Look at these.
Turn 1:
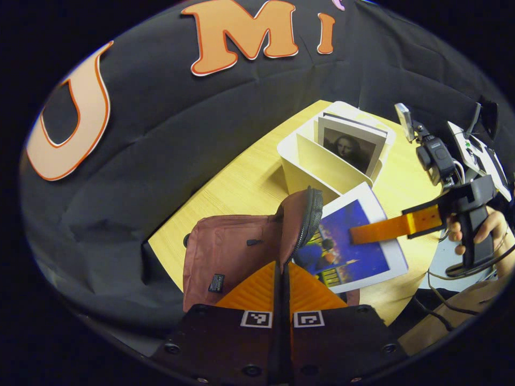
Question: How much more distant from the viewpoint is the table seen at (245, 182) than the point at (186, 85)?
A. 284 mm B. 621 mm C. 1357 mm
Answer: A

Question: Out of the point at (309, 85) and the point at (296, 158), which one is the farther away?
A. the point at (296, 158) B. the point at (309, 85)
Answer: B

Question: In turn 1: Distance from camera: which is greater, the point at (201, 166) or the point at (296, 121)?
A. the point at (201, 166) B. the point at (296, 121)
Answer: B

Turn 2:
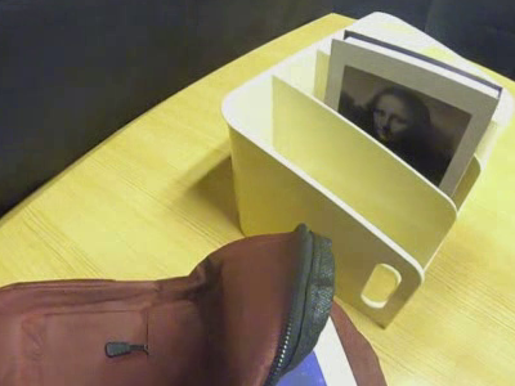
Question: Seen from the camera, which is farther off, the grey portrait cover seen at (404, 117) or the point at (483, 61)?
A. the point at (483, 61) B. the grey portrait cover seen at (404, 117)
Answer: A

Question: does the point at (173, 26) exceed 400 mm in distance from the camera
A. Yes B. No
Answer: A

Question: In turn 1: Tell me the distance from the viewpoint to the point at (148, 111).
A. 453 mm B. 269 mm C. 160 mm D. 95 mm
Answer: B

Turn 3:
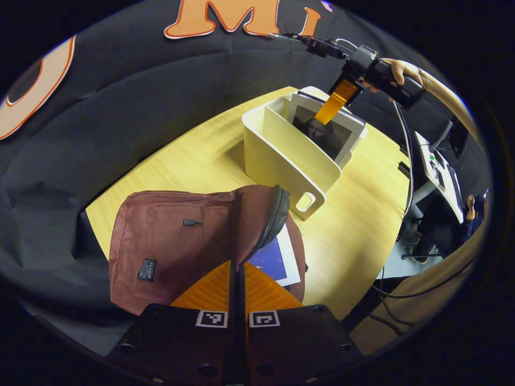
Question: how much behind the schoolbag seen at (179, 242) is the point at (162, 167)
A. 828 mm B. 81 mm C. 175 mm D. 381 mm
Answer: C

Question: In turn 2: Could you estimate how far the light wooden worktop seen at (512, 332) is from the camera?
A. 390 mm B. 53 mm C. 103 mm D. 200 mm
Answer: A

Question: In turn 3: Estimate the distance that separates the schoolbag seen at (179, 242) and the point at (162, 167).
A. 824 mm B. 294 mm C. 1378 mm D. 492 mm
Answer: B

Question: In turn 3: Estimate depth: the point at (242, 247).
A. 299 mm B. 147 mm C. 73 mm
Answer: B

